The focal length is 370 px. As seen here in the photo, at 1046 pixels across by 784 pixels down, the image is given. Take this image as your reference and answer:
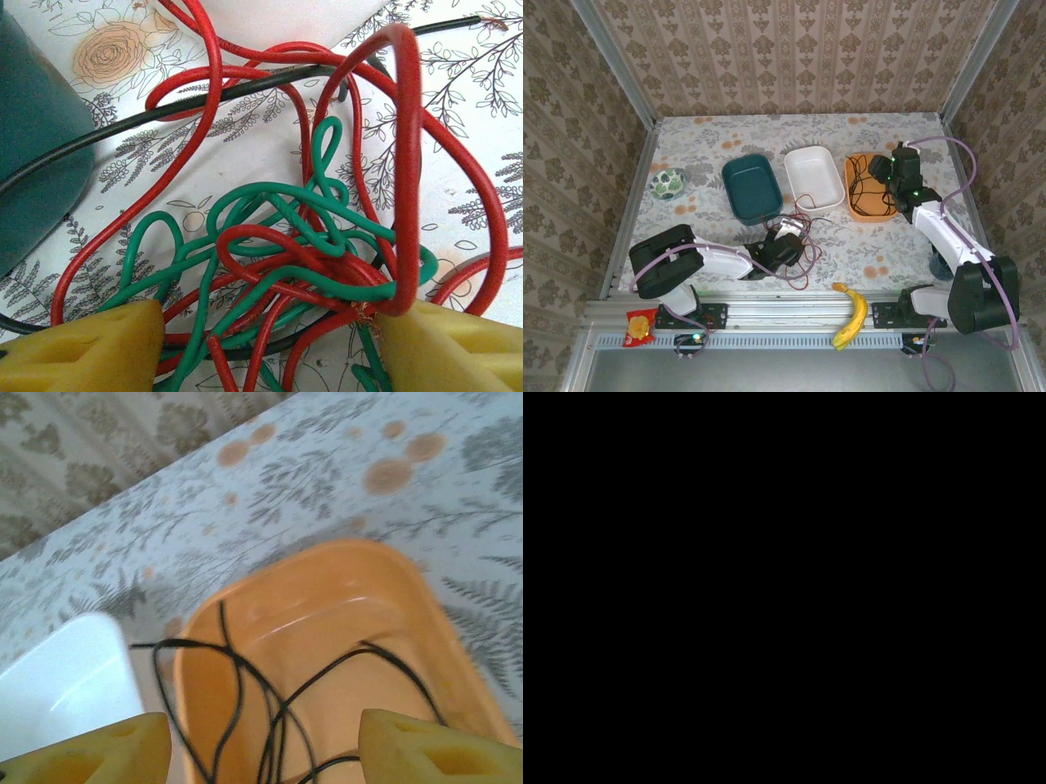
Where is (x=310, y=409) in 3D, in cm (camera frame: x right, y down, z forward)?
(5.3, -19.4, 39.9)

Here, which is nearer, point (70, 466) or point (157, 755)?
point (157, 755)

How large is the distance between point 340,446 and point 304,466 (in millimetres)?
39

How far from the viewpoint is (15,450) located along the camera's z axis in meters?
0.418

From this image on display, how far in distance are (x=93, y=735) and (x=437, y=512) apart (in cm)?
28.7

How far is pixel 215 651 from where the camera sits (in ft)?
0.889

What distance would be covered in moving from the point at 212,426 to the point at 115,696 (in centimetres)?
32.7

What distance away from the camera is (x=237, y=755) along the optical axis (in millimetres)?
252

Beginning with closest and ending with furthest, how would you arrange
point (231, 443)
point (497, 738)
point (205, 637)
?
point (497, 738) < point (205, 637) < point (231, 443)

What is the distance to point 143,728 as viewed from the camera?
3.15 inches

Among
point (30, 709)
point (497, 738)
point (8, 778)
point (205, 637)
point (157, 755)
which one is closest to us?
point (8, 778)

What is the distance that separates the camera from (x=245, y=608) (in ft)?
0.874

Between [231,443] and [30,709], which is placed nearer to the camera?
[30,709]

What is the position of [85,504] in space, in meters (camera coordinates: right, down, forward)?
(-0.239, -0.115, 0.497)

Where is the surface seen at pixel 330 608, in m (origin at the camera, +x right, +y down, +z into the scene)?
(0.052, 0.015, 0.280)

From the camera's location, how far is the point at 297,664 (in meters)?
0.275

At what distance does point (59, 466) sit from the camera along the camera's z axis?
0.445 metres

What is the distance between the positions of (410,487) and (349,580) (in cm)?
11.1

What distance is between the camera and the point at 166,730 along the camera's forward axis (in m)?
0.091

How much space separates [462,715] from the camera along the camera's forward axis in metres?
0.211

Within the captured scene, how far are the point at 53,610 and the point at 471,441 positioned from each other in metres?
0.460

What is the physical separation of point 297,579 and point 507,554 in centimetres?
14.6

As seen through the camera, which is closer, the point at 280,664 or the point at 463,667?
the point at 463,667
